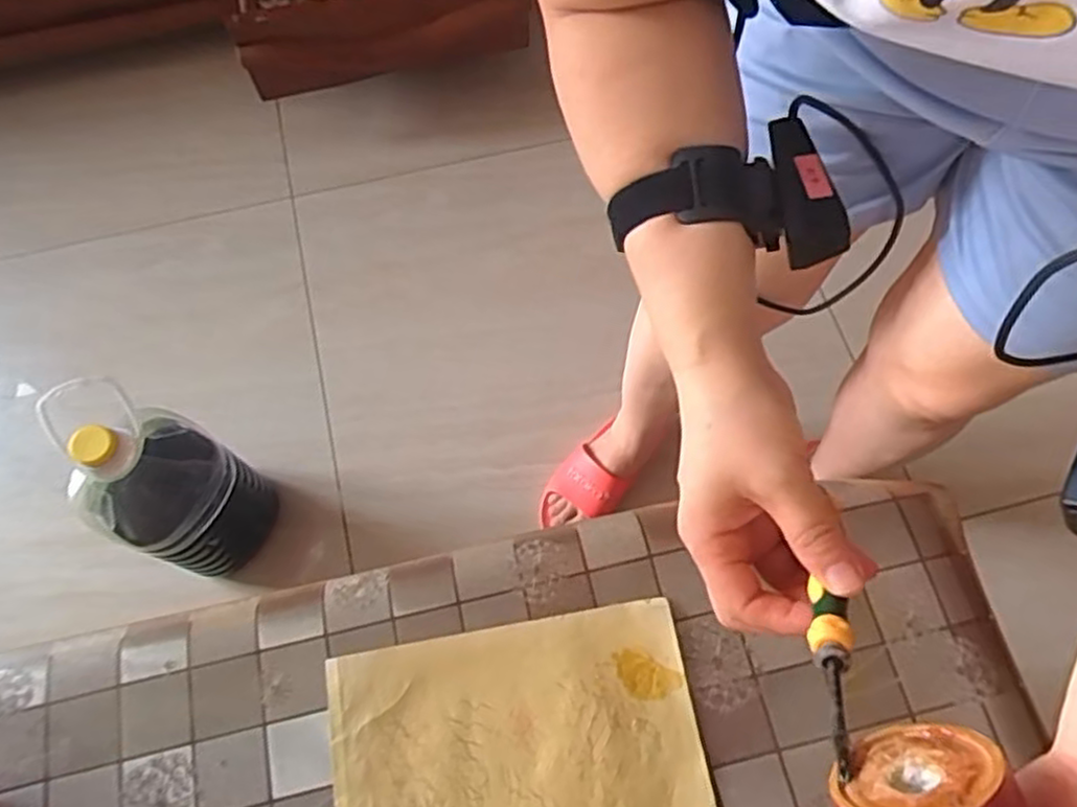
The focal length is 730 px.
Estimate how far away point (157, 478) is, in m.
0.800
